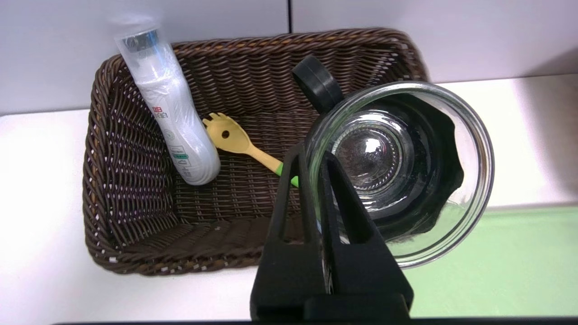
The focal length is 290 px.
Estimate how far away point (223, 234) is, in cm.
28.0
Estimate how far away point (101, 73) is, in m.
0.28
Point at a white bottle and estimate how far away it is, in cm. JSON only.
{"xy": [145, 48], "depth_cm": 23.9}
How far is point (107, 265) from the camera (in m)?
0.23
